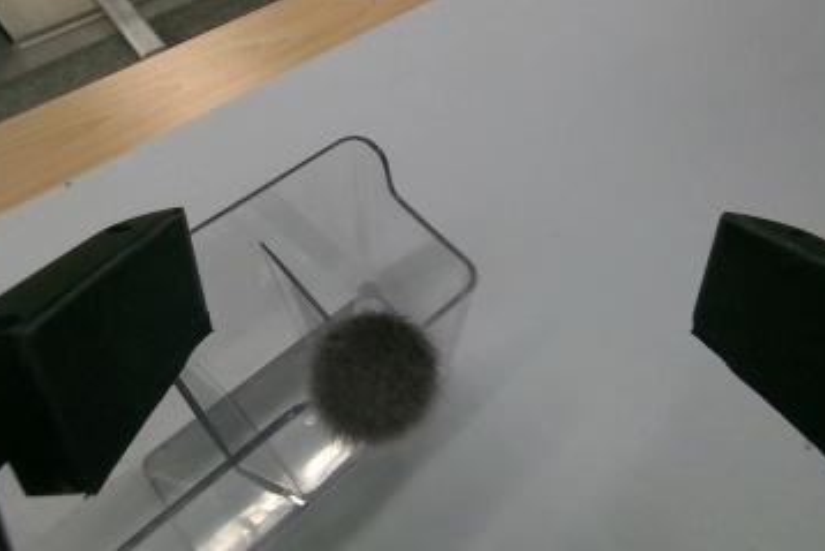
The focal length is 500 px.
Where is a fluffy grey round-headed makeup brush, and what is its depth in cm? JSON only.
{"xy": [376, 376], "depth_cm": 9.2}
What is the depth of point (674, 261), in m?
0.257
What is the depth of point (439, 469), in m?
0.206
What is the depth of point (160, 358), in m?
0.078
